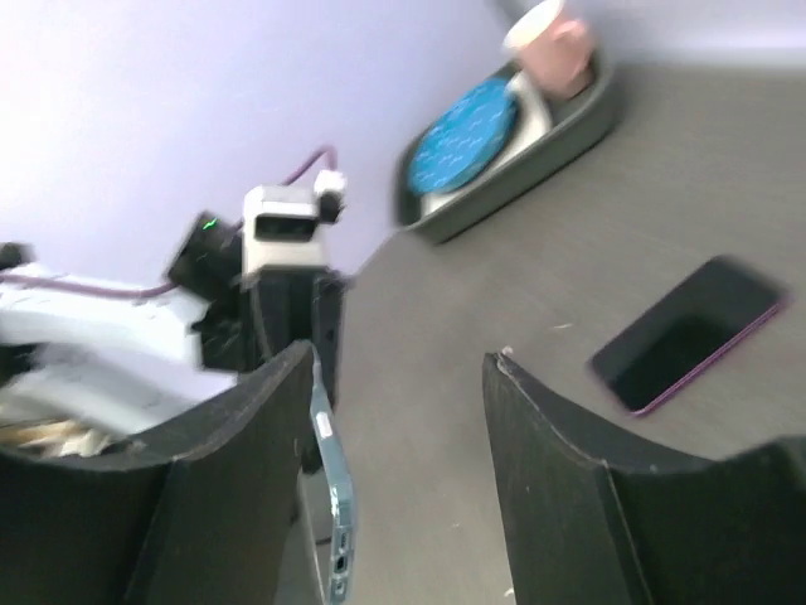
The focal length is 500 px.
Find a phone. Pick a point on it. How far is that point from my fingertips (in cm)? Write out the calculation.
Where the fingertips would meet: at (395, 361), depth ~ 14.9 cm
Phone: at (726, 299), depth ~ 38.1 cm
Forward = object depth - fingertip depth = 38.1 - 14.9 = 23.2 cm
Right of the fingertips ~ 25.3 cm
Down from the fingertips ~ -2.0 cm
Straight-line distance = sqrt(forward**2 + right**2 + down**2) = sqrt(23.2**2 + 25.3**2 + (-2.0)**2) = 34.4 cm
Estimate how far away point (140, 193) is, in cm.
76.6
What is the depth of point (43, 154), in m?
0.700
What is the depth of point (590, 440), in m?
0.080
